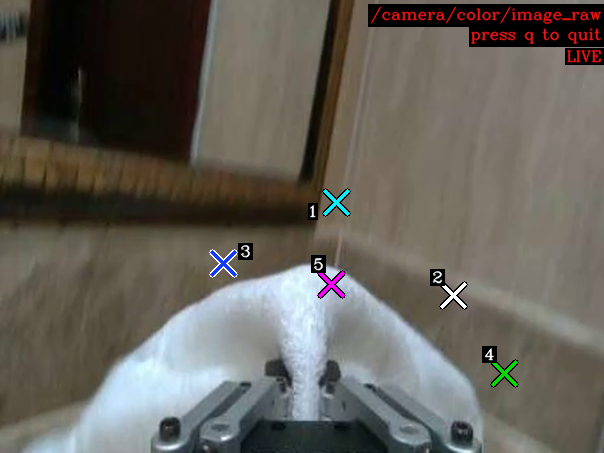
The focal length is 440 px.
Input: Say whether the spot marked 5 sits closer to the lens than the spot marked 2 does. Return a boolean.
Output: True
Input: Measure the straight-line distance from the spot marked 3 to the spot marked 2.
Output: 31.4 cm.
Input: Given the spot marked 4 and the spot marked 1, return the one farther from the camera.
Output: The spot marked 1.
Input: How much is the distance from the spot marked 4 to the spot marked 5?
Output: 43.4 cm.
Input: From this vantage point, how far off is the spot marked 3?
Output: 48.5 cm.
